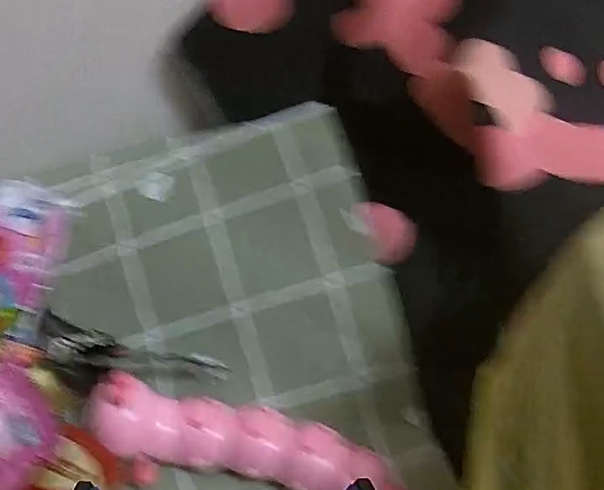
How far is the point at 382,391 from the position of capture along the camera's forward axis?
0.816ft

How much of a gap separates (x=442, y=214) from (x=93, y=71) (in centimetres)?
23.1

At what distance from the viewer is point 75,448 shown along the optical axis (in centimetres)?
18.1

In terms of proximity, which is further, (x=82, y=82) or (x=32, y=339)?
(x=82, y=82)

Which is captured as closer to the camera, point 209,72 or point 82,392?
point 82,392

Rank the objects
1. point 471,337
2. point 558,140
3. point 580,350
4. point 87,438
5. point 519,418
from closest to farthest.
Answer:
point 580,350 → point 519,418 → point 87,438 → point 558,140 → point 471,337

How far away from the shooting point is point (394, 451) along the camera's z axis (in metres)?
0.234

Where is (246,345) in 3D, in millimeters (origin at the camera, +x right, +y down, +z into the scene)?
(-28, 50, 257)

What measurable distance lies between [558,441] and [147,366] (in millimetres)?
203

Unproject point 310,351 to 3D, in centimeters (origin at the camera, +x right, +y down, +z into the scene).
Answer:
(0.5, 5.2, 25.3)

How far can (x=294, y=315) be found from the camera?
0.256 metres

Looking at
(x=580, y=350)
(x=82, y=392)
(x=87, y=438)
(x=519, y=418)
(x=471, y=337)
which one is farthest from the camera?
(x=471, y=337)

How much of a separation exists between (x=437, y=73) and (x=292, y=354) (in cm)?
17.0

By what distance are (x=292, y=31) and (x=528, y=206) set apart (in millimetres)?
170

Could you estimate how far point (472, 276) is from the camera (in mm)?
293

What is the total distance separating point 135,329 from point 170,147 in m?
0.120

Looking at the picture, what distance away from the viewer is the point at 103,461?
186 mm

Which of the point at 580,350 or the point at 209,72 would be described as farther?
the point at 209,72

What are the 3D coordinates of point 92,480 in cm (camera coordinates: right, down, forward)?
(-8.0, 8.9, 17.3)

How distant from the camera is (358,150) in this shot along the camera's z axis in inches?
12.59

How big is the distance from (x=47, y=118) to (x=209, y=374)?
0.200m

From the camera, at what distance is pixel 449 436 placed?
24.4 centimetres

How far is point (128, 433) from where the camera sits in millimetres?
201
